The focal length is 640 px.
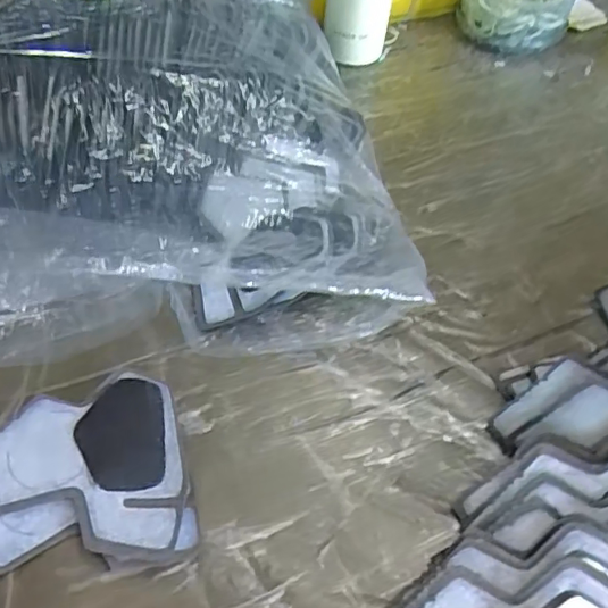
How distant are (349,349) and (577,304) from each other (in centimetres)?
17.7

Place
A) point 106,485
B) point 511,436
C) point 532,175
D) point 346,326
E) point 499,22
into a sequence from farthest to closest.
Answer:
point 499,22 → point 532,175 → point 346,326 → point 511,436 → point 106,485

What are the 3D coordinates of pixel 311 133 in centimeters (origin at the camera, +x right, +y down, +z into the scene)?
(0.6, -13.7, 50.3)

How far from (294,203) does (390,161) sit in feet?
0.537

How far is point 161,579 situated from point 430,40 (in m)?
0.630

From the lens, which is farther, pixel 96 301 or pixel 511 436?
pixel 96 301

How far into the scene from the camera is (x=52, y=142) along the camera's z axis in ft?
1.378

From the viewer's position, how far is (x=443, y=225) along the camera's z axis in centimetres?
52.8

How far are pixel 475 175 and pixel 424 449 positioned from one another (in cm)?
27.3

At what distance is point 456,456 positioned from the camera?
39.8cm

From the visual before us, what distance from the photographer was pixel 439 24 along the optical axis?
759 millimetres

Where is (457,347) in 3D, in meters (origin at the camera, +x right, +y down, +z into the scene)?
(0.103, 0.027, 0.447)

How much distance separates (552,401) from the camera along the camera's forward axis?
38.7 centimetres

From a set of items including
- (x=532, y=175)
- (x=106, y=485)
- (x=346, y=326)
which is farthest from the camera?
(x=532, y=175)

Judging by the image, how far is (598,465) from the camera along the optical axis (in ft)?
1.166

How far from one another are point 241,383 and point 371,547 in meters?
0.123

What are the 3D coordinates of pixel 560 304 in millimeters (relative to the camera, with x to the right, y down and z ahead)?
(185, -2, 480)

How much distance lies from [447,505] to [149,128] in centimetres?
31.5

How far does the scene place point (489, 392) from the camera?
1.397ft

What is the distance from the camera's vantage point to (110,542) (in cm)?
33.5

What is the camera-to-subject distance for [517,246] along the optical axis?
0.517m

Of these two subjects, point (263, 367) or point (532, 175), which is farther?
point (532, 175)

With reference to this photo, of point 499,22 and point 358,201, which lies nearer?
point 358,201
